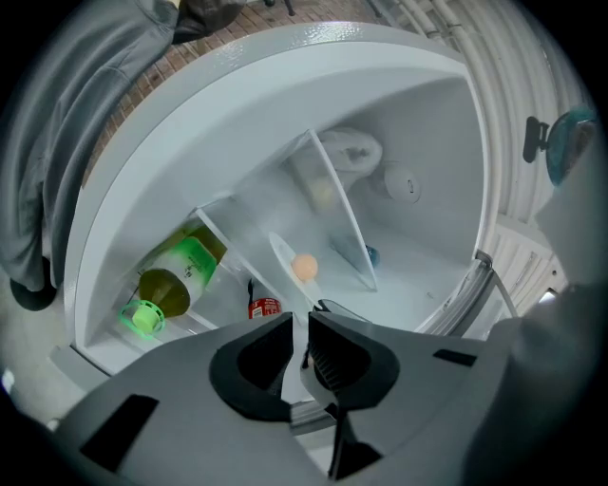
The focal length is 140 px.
> Tell me how much more distant point <247, 219> is than point <299, 158>.
about 0.112 m
> Looking from the camera, how much further away is point <296, 200> than point <423, 188>?
about 0.221 m
> what depth is point <224, 276> at
about 0.476 m
